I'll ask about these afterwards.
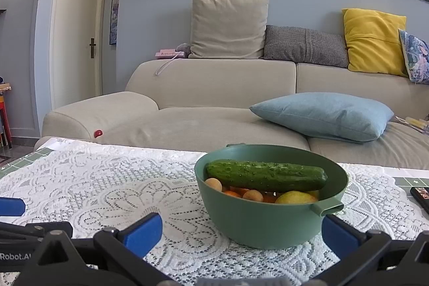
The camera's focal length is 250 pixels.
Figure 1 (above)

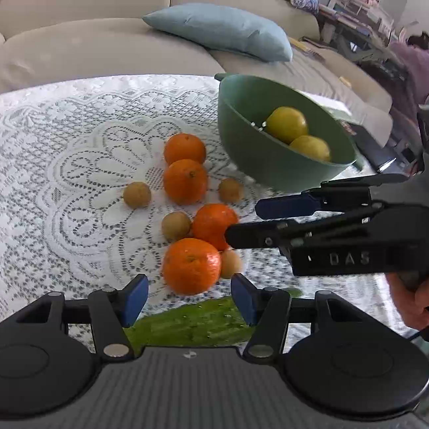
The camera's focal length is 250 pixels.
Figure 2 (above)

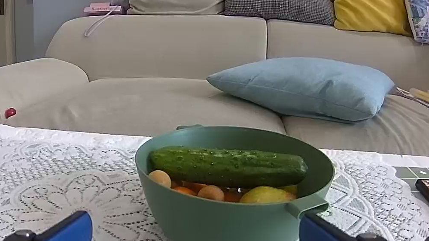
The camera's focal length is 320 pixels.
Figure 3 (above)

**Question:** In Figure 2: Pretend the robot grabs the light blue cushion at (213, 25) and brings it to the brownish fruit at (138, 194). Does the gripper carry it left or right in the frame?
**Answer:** left

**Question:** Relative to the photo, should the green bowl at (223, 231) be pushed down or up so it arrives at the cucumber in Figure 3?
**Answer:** up

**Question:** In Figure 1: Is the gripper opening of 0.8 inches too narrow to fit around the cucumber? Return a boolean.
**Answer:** True

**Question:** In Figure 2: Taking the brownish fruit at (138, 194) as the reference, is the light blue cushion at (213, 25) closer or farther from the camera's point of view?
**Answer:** farther

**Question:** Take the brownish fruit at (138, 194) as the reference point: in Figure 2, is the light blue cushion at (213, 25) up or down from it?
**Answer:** up

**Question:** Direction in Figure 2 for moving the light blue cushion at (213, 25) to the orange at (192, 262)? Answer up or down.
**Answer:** down

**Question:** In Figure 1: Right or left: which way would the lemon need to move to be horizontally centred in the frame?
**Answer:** left

